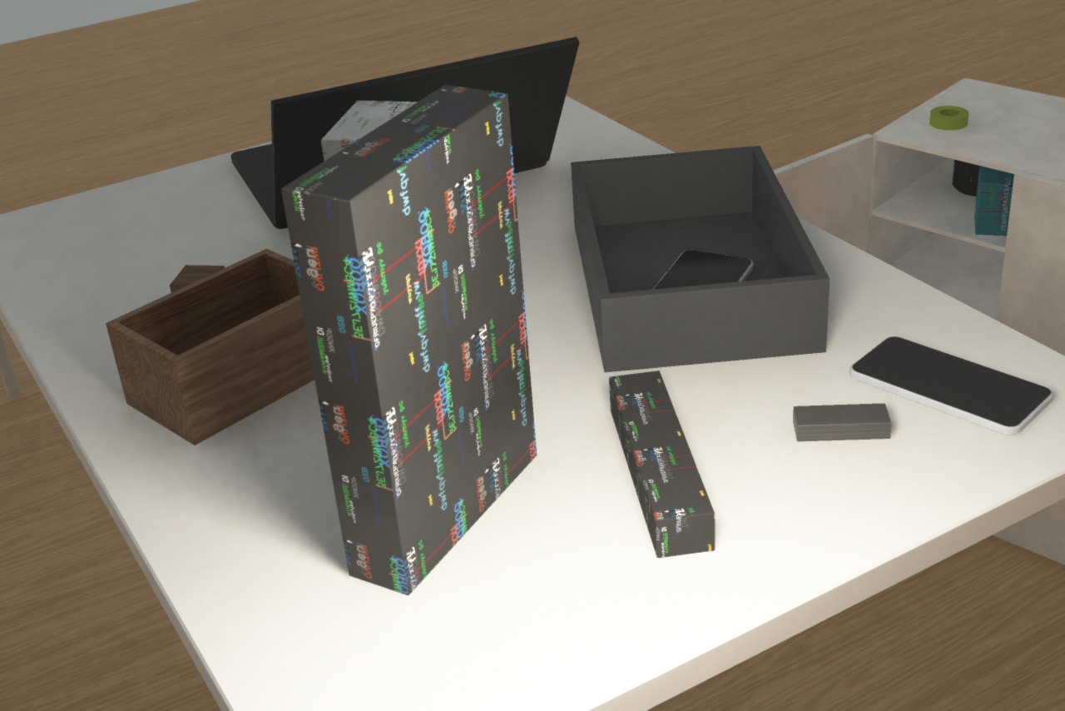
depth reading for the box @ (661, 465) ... 1060 mm.
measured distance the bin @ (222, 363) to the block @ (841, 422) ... 518 mm.
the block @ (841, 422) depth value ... 1127 mm.
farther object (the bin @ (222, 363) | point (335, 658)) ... The bin @ (222, 363).
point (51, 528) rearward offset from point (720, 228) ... 1217 mm.
